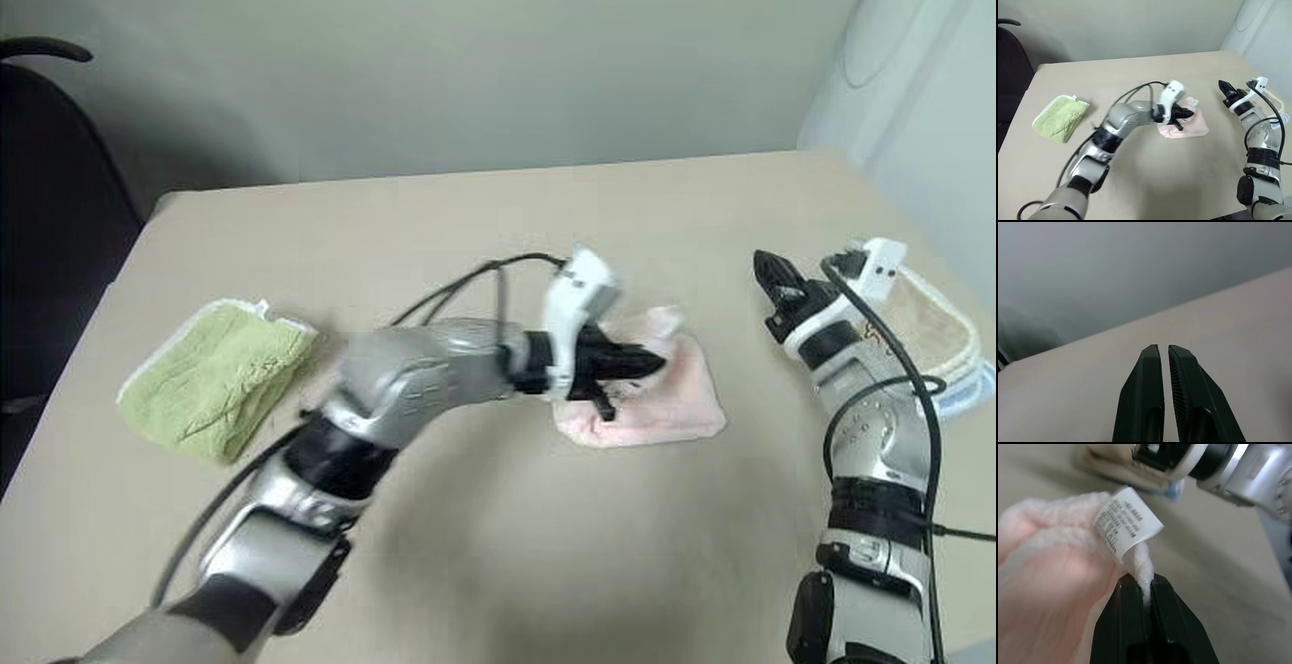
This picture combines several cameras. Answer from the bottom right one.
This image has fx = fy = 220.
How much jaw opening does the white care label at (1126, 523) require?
2.4 cm

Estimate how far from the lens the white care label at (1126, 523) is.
8.9 cm

